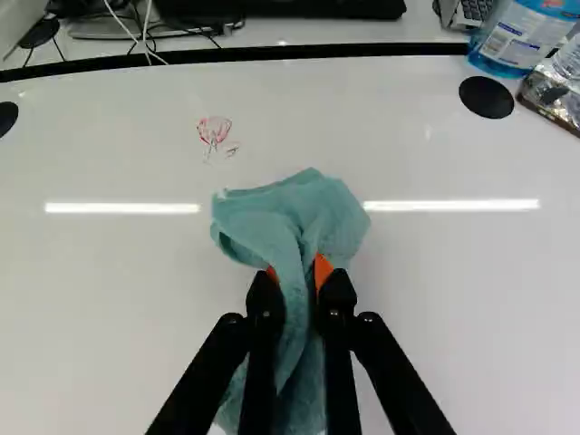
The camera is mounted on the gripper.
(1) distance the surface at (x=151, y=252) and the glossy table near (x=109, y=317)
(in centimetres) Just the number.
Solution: 8.6
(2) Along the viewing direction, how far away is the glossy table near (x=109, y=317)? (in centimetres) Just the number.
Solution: 25.0
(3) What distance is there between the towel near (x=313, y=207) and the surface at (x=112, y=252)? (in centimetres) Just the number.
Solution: 27.7
